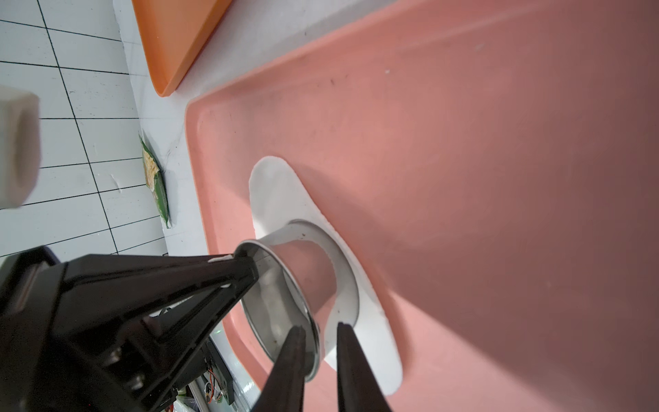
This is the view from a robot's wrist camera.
- The orange tray at (177,24) - right of the hand or not?
= Nope
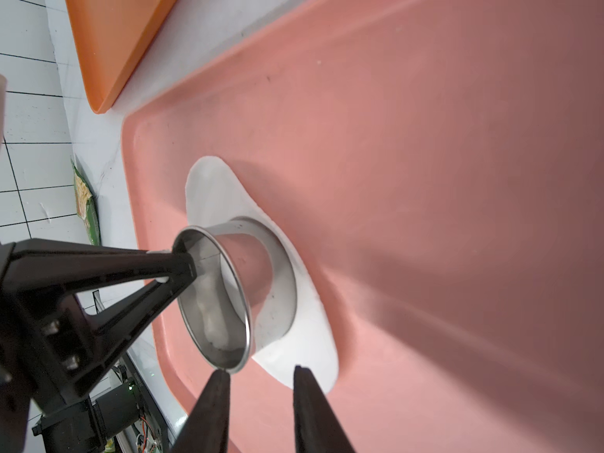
- The orange tray at (114,28) - right of the hand or not?
= Nope
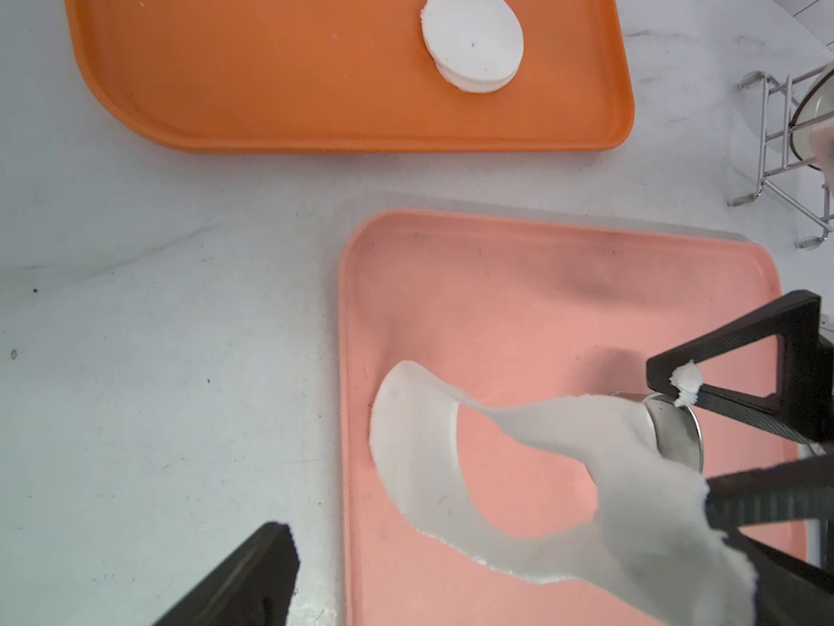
- The orange tray at (245,37) - right of the hand or not?
= Nope
